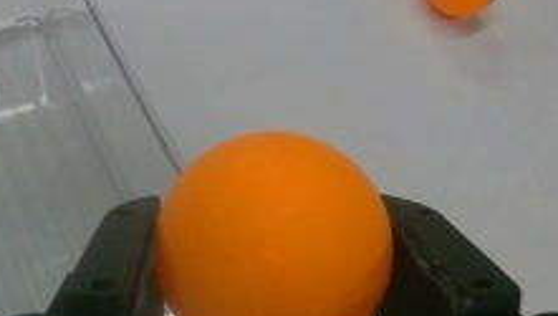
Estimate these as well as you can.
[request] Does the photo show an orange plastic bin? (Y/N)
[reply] N.
[request] What is the depth value of the ball at [273, 249]? In inches, please. Roughly is fine. (Use "can't see it" if it's out of view.)
[reply] Approximately 3 in.
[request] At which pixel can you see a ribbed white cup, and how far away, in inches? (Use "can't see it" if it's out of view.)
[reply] can't see it
